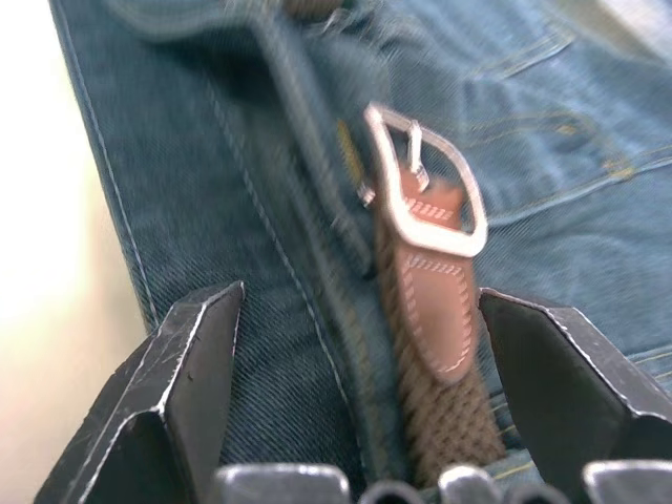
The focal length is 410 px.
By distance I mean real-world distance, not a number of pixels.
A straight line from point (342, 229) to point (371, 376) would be 0.039 meters long.
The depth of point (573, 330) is 0.071 meters.
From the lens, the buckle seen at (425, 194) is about 0.118 meters away.
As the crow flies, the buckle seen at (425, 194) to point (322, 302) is 0.043 meters.
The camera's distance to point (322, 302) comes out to 0.110 meters.
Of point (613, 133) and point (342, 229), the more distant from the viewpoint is point (613, 133).
